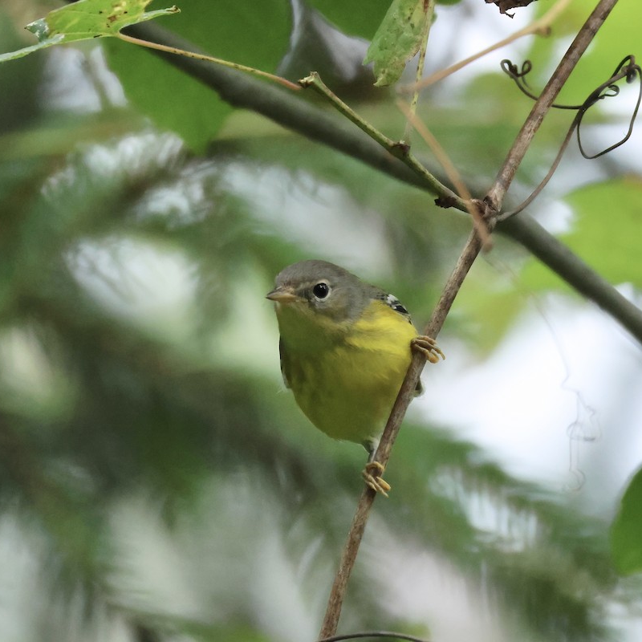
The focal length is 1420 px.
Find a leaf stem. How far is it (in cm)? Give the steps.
Position in the image: (209, 58)
Opposite edges: (116, 34), (299, 86)
Size in pixels = sqrt((299 - 116)**2 + (86 - 34)**2) = 190 px
Actual size ~ 6.0 cm
Depth = focal length * actual size / size in pixels = 1420 * 6.0 / 190 = 44.8 cm
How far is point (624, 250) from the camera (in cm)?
60.3
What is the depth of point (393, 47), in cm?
42.8
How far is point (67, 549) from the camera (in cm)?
63.6
